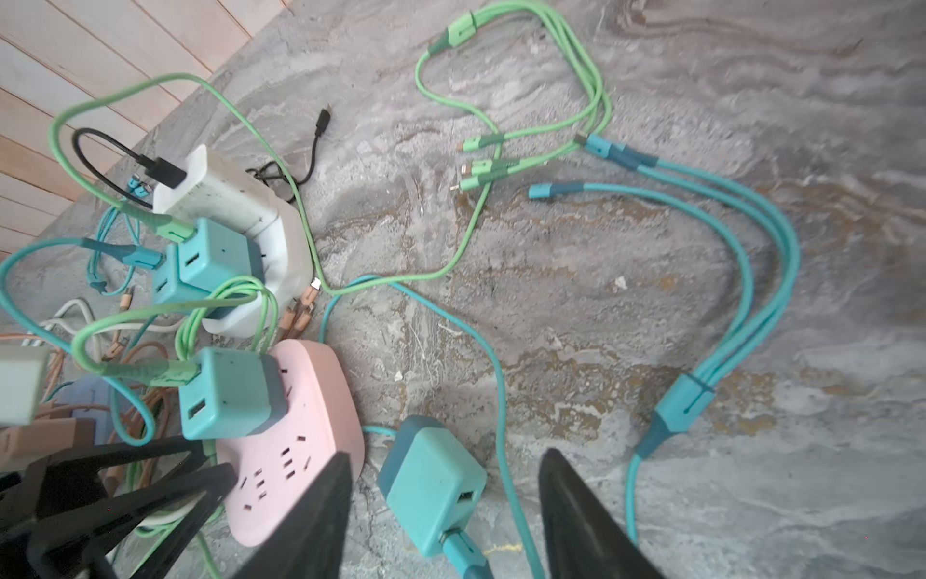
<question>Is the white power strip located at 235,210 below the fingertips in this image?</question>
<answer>no</answer>
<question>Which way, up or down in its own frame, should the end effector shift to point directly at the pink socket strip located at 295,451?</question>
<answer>down</answer>
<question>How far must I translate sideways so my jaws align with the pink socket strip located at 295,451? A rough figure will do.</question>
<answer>left: 8 cm</answer>
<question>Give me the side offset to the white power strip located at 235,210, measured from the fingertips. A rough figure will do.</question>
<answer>left: 14 cm</answer>
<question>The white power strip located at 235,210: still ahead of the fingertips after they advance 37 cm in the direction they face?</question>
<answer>no</answer>
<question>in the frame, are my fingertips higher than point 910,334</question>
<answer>no</answer>
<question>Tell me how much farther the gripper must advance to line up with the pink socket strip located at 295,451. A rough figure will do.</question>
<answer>7 cm</answer>
